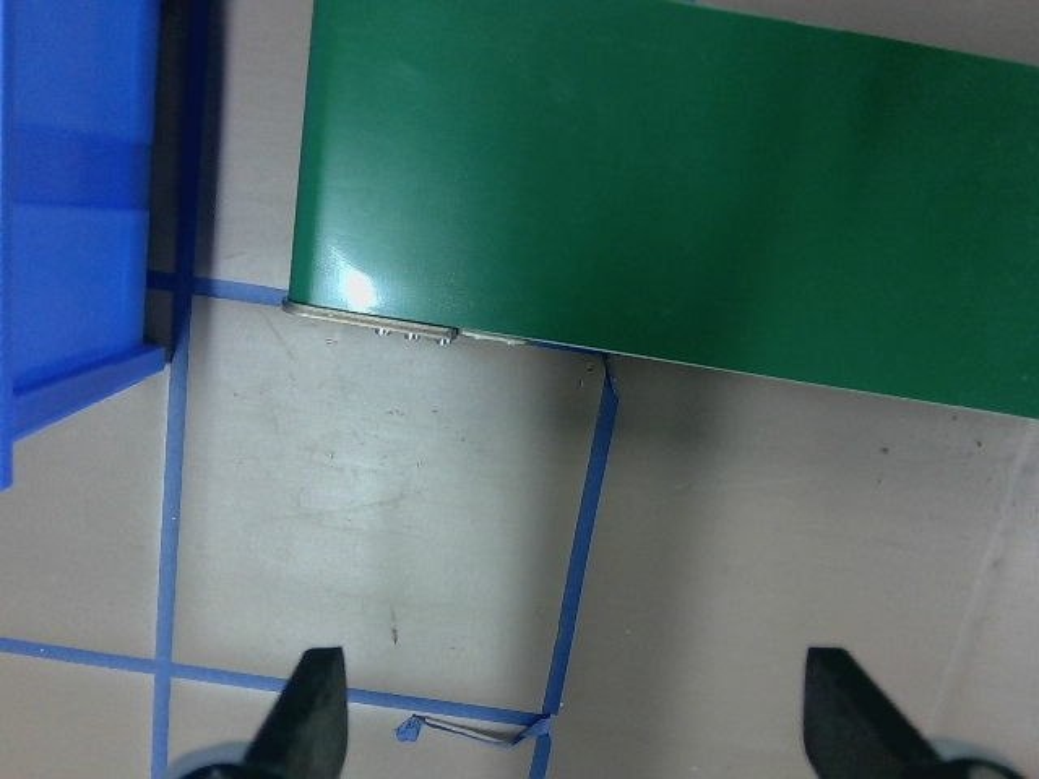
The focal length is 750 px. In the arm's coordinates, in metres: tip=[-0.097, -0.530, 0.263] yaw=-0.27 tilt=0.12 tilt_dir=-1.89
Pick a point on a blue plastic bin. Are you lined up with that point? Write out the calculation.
Blue plastic bin: pixel (77, 77)
Going straight down, the gripper lands at: (548, 388)
Gap right in the image: about -0.197 m
Gap up in the image: about 0.154 m
Image right, in the arm's axes = (cos(yaw), sin(yaw)) = (cos(-0.27), sin(-0.27)) = (0.964, -0.267)
Image up, in the arm's axes = (-sin(yaw), cos(yaw)) = (0.267, 0.964)
Move = gap right * image right + gap up * image up = -0.197 * (0.964, -0.267) + 0.154 * (0.267, 0.964) = (-0.149, 0.201) m
Goal = tip + move = (-0.097, -0.530) + (-0.149, 0.201) = (-0.246, -0.329) m
Distance to move = sqrt((-0.149)^2 + 0.201^2) = 0.250 m
Lined up (within 0.02 m)? 0.250 >= 0.02, so no
